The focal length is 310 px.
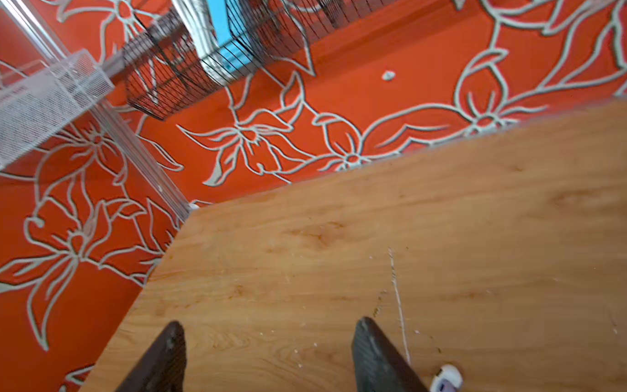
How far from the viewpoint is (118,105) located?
67.7 cm

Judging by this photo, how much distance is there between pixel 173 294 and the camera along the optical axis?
0.601 metres

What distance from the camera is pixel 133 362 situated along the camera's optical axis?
20.54 inches

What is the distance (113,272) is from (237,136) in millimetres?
406

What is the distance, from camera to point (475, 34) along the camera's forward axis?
471mm

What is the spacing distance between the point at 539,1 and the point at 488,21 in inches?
2.27

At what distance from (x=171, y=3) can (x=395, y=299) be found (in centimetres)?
57.4

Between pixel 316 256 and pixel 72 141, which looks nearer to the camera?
pixel 316 256

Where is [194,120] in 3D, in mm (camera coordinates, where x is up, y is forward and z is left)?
(164, 669, 277)

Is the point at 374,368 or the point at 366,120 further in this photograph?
the point at 366,120

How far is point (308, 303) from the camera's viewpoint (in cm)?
45.2

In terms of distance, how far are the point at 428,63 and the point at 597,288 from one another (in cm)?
33.8

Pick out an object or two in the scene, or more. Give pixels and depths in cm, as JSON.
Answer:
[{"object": "earbuds", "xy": [446, 385], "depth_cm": 31.8}]

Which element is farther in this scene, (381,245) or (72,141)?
(72,141)

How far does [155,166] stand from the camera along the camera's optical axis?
30.59 inches

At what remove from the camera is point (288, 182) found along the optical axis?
2.394 feet

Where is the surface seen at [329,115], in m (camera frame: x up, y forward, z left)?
(0.149, 0.599, -0.027)

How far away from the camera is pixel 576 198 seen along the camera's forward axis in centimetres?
39.5
